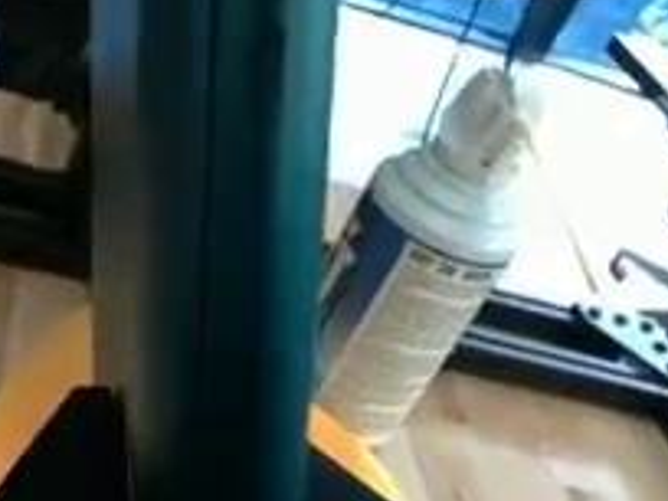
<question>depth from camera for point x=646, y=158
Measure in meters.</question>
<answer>Around 3.420 m</answer>
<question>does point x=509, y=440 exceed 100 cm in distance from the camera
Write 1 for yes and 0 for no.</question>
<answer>0</answer>
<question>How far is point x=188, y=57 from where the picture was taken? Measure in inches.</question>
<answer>Around 2.5 in</answer>
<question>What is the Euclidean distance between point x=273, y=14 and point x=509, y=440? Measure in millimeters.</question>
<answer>Around 590 mm</answer>
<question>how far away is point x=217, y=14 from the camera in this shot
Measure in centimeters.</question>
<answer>Around 6.3 cm</answer>
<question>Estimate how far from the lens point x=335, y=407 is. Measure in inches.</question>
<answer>Around 18.9 in</answer>
